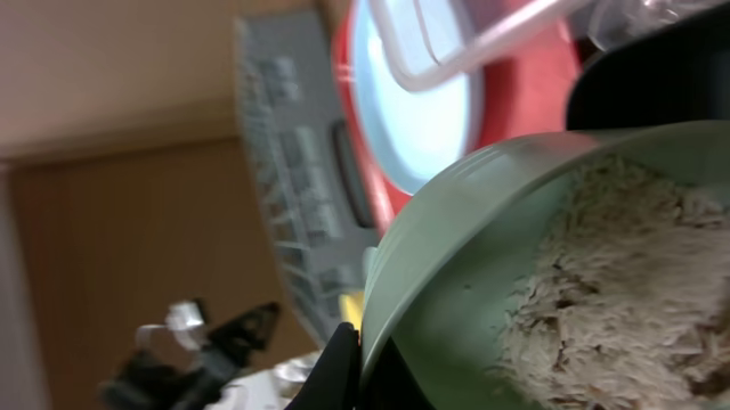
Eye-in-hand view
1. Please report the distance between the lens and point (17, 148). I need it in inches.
Around 37.2 inches.
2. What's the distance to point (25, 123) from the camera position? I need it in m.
Around 0.855 meters.
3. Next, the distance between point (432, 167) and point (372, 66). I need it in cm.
Around 12.3 centimeters.
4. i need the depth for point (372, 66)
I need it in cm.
Around 35.9 centimeters.
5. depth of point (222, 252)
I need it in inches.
Around 40.1 inches.
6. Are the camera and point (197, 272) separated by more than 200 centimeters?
No.
